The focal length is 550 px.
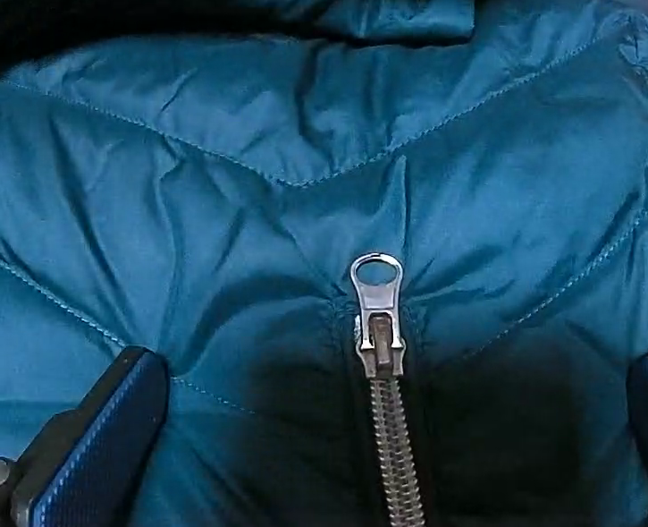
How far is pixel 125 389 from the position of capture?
90mm

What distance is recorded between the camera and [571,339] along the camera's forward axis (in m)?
0.10

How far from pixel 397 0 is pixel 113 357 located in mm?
113

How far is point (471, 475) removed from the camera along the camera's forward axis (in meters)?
0.09

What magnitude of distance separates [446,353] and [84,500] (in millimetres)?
68

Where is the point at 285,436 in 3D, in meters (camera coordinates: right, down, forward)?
(-0.007, 0.031, 0.096)

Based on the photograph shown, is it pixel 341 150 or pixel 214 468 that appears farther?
pixel 341 150

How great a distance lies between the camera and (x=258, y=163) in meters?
0.12

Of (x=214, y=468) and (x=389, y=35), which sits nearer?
(x=214, y=468)

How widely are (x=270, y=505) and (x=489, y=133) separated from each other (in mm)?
88

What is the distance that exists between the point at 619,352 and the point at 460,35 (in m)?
0.09

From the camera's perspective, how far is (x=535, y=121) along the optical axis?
0.11 metres

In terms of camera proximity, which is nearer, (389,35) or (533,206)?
(533,206)

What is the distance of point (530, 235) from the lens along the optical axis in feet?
0.34

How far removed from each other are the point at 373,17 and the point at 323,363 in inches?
3.61

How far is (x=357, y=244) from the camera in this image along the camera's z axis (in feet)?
0.36

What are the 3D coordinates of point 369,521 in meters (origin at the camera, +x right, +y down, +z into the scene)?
(0.007, 0.044, 0.086)

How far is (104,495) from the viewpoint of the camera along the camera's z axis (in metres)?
0.08

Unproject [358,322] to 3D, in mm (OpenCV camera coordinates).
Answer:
(6, 11, 101)

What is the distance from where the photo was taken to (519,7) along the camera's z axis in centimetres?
13.7

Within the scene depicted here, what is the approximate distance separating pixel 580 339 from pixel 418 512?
45 millimetres
